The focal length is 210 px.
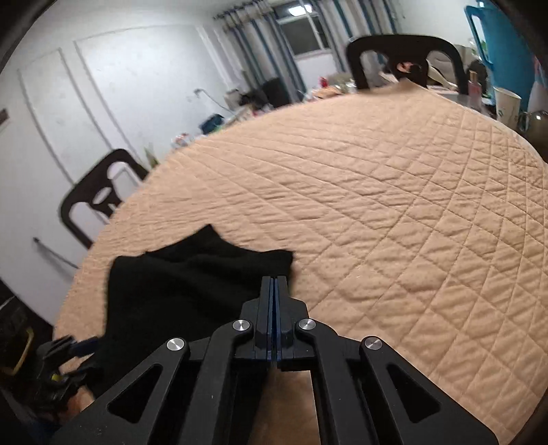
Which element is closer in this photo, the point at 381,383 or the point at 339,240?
the point at 381,383

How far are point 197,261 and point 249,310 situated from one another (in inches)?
4.22

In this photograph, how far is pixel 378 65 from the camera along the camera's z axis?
253.1 centimetres

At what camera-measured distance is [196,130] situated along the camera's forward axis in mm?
2214

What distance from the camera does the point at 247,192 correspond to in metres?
0.276

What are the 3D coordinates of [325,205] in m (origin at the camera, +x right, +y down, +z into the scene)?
(0.052, -0.024, 0.203)

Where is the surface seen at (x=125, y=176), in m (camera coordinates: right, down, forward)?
(-1.221, -0.444, 1.406)

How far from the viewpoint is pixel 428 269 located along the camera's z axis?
0.118 meters

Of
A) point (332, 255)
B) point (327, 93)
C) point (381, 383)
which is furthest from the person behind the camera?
point (327, 93)

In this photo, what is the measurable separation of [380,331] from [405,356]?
0.080ft

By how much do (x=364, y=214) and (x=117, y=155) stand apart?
2.871ft

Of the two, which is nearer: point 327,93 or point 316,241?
point 316,241

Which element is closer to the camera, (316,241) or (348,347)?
(348,347)

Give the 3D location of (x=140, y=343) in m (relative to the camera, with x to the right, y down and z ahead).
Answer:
(-0.118, 0.102, 0.142)

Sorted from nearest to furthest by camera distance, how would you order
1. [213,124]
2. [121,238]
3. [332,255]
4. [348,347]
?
[348,347], [332,255], [121,238], [213,124]

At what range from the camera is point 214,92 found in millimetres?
2553

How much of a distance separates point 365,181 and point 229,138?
41.7 cm

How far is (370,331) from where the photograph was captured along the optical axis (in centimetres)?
11.0

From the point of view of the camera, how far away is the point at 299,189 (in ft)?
0.778

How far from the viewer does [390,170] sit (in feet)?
0.663

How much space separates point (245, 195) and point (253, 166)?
81 millimetres

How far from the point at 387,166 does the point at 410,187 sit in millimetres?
46

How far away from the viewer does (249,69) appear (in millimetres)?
3293
